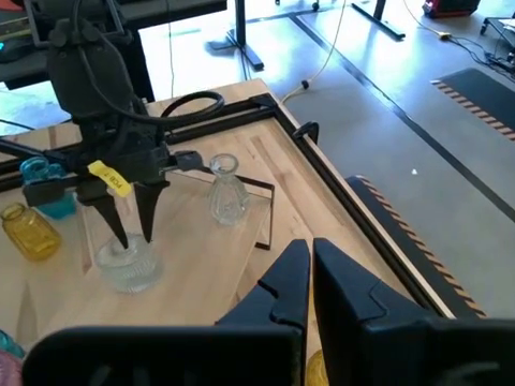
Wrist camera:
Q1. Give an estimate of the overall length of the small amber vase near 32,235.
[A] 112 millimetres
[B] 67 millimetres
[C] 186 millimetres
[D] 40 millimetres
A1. A

